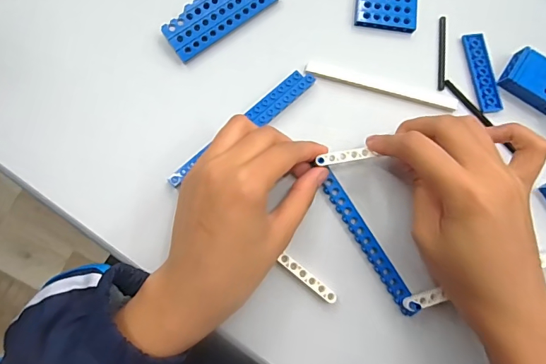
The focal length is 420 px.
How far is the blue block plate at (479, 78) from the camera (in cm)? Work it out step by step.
Endpoints: (470, 33), (492, 113)
Actual size ≈ 6.4 cm
Size in the image = sqrt((492 - 470)^2 + (113 - 33)^2) = 83 px
Distance = focal length * actual size / size in the image = 420 * 6.4 / 83 = 32.4 cm
